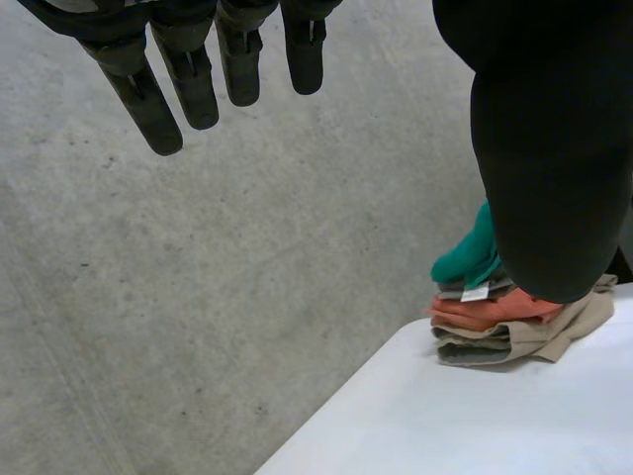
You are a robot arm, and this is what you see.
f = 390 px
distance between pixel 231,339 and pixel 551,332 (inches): 19.8
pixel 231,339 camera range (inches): 27.0
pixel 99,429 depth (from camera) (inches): 21.0
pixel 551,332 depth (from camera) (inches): 21.2
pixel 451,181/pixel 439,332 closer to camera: pixel 439,332
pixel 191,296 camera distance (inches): 26.1
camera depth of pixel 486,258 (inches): 23.0
